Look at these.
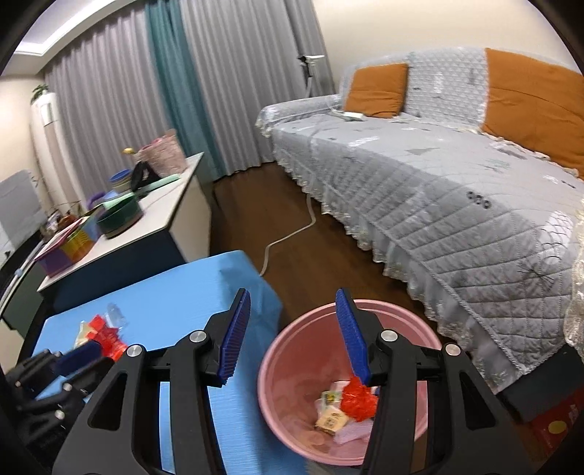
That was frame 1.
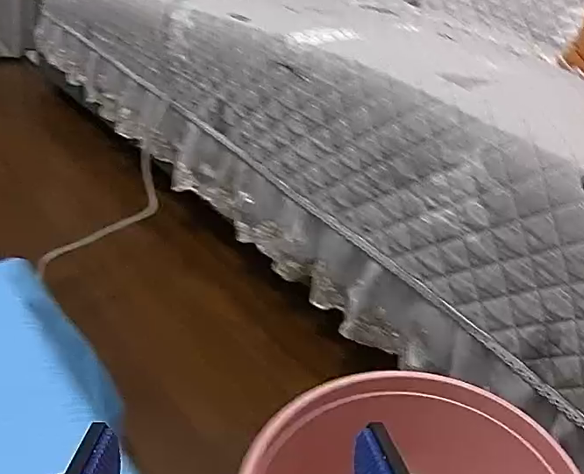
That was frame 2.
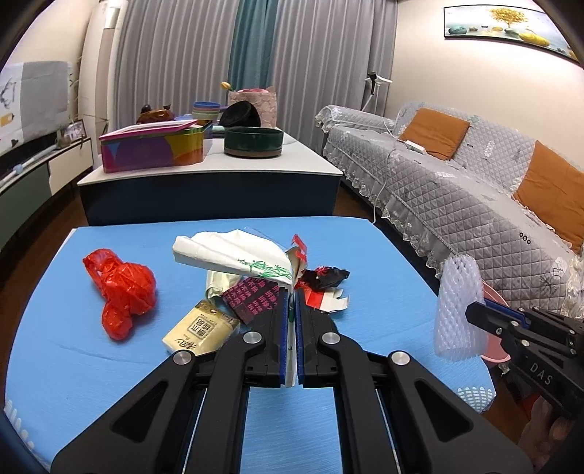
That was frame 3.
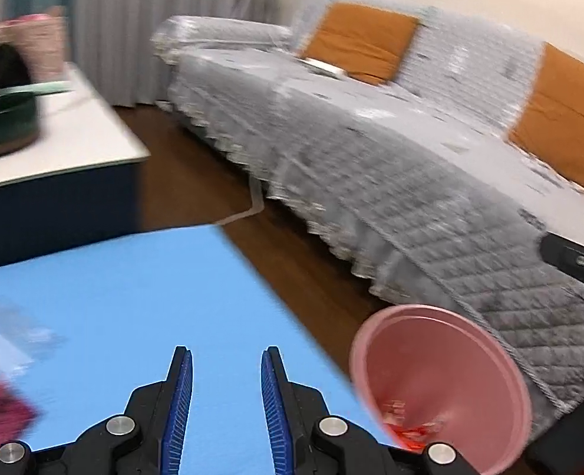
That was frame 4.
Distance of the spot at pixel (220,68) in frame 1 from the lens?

~1603 mm

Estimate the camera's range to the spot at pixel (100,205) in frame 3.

~346 mm

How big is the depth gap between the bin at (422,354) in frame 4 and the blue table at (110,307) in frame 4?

~177 mm

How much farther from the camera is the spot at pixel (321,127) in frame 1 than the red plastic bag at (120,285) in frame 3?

811 mm

